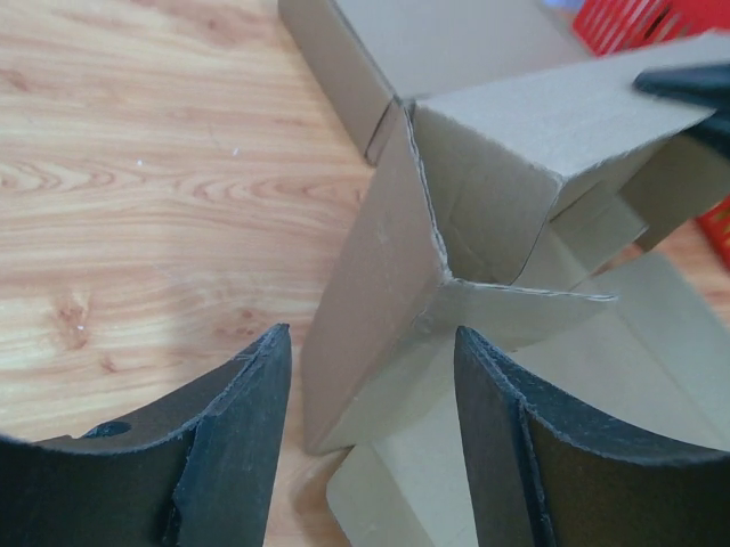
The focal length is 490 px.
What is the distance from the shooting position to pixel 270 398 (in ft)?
0.383

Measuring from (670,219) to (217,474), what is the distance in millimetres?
336

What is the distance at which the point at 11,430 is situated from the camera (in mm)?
230

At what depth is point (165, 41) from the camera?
390mm

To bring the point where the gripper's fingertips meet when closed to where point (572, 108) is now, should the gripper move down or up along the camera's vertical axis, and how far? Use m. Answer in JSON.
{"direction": "up", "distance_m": 0.073}

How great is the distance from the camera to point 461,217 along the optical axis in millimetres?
159

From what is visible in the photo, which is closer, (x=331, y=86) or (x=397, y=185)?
(x=397, y=185)

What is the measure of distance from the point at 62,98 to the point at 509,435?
36.5 cm

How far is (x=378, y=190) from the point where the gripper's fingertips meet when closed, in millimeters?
56

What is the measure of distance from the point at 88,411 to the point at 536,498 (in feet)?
0.781

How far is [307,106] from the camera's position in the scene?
0.407m

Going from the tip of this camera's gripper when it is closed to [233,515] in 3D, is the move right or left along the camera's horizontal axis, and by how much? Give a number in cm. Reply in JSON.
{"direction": "left", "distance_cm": 2.6}

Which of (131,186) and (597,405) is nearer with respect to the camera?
(131,186)

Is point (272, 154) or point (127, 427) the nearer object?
point (127, 427)

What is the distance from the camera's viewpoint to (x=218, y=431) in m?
0.080

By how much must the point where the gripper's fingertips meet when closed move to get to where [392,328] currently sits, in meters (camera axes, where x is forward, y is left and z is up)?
(0.010, -0.007, 0.001)

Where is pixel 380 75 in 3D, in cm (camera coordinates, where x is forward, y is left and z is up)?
(35.7, -1.1, 14.3)

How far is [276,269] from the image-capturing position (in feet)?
1.050

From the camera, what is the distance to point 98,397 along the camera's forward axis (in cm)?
24.9

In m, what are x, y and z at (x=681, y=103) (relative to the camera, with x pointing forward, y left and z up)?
(0.181, -0.119, 0.064)

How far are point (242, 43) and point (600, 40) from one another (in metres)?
0.434

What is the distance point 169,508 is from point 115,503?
0.011 m

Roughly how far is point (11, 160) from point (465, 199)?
0.937ft

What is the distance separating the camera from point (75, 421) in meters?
0.240

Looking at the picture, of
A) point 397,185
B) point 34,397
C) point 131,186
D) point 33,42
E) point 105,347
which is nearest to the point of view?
point 397,185

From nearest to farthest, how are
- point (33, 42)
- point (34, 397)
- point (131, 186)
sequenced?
point (34, 397), point (131, 186), point (33, 42)

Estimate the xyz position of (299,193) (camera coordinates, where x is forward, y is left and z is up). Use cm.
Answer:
(35.8, 4.7, 5.8)
